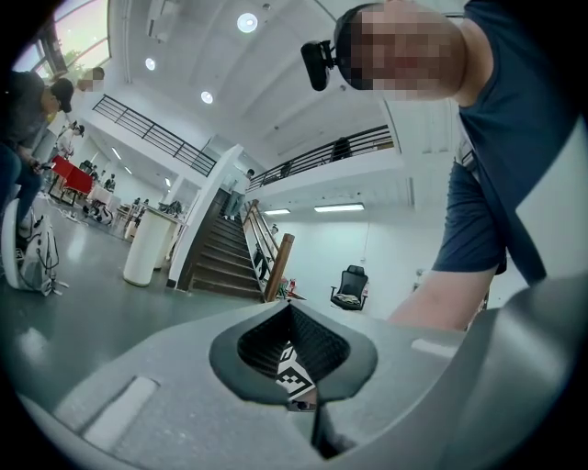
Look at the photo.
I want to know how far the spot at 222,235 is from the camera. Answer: 2.97 metres
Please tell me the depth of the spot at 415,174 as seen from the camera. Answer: 1.53 metres
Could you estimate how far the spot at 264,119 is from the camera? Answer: 4.83 metres
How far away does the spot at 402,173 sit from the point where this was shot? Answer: 1.62 metres
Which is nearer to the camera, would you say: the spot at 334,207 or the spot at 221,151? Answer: the spot at 334,207
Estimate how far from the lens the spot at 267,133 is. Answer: 5.50 metres
